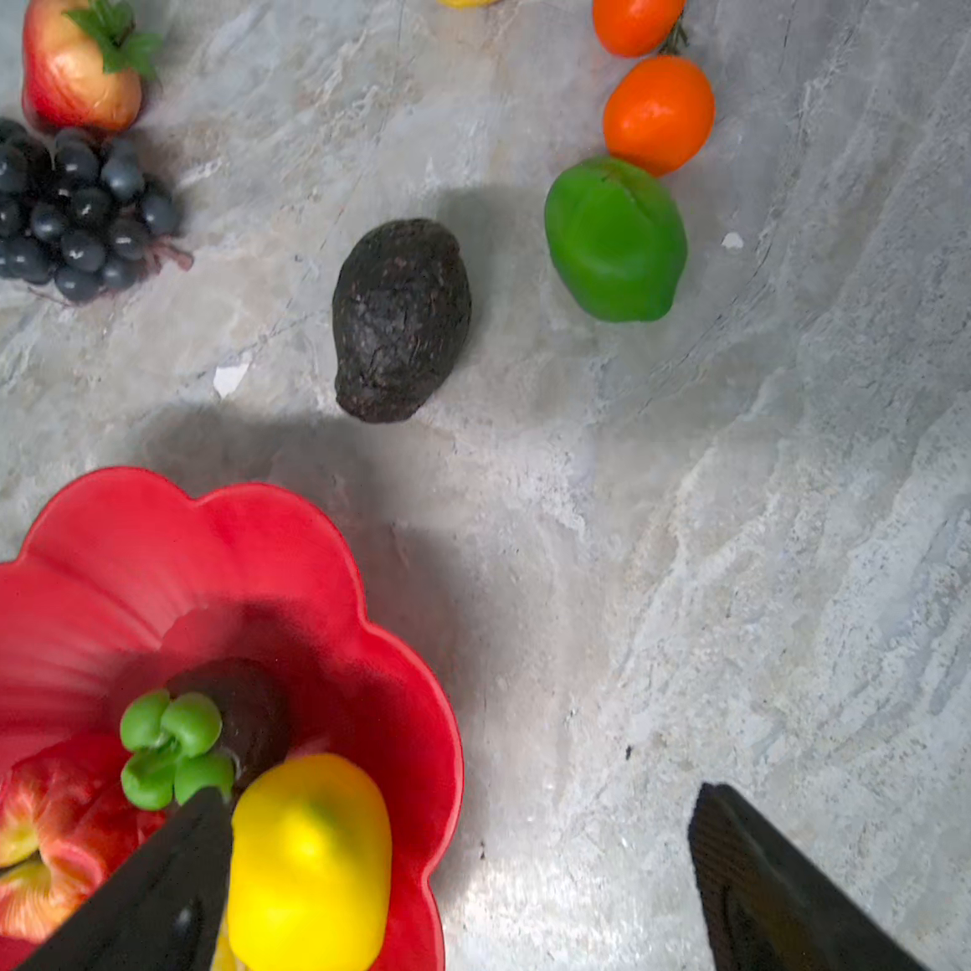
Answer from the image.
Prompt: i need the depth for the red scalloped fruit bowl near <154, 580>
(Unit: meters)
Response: about 0.267 meters

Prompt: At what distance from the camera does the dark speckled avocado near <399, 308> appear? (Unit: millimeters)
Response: about 217 millimeters

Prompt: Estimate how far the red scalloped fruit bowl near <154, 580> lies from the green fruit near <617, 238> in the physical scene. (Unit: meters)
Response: about 0.247 meters

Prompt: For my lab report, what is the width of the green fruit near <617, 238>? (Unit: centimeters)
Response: about 5.1 centimeters

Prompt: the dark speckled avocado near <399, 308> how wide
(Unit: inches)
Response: about 2.2 inches

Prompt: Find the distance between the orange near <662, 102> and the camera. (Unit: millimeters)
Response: about 222 millimeters

